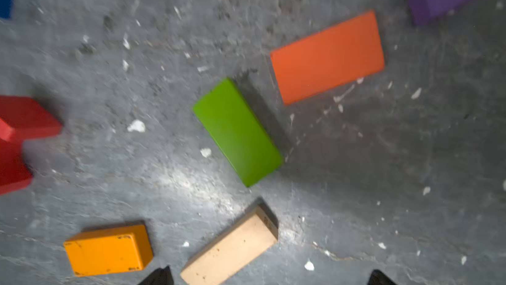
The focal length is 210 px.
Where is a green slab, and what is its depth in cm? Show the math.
Location: (223, 111)
Opposite edges: (210, 92), (266, 174)
Span in the image = sqrt((266 - 210)^2 + (174 - 92)^2) = 99 px
Physical span ≈ 5.9 cm
Depth = focal length * physical span / span in the image = 210 * 5.9 / 99 = 12.5 cm
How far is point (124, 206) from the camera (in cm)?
16.1
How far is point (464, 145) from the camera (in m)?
0.134
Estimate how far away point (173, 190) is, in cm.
15.5
